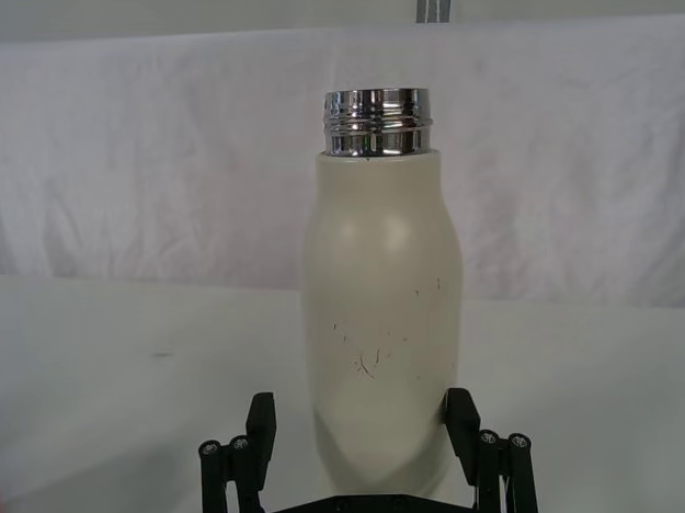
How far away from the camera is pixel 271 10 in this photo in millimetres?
719

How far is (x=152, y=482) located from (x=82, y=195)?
0.492 metres

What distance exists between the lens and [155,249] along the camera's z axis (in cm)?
63.4

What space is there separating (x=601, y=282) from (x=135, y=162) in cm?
63.6

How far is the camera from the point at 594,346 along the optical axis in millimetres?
406

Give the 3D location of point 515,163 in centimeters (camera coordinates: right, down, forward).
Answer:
(20.7, -11.0, 51.4)

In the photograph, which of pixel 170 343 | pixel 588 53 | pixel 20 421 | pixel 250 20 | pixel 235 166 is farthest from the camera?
pixel 250 20

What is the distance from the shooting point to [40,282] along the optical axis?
0.605 metres

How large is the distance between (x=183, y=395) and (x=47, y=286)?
368mm

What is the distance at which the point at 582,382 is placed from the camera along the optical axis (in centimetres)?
35.6

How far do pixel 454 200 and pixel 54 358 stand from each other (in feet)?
1.538

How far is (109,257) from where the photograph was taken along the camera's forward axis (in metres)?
0.651

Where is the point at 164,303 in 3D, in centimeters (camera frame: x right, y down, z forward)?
(-21.8, 5.7, 52.9)

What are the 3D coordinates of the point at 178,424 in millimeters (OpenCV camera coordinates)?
(-124, 127, 321)

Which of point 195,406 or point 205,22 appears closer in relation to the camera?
point 195,406

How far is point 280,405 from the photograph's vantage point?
0.340 metres

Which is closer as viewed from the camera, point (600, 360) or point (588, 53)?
point (600, 360)

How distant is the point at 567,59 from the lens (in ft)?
1.551

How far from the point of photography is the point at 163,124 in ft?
1.866

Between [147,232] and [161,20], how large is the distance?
1.296ft

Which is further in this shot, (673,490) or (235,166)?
(235,166)

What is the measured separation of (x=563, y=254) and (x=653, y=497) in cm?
33.8

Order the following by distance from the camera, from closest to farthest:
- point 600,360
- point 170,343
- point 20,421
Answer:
point 20,421 → point 600,360 → point 170,343
